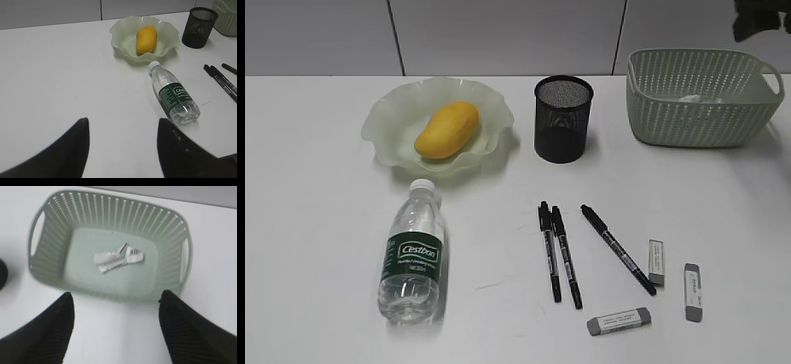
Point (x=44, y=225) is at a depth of 25.3 centimeters.
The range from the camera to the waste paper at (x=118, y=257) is 31.3 centimeters.
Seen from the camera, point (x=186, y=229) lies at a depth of 24.6 centimeters.
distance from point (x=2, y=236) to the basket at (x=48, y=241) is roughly 10.6 centimeters
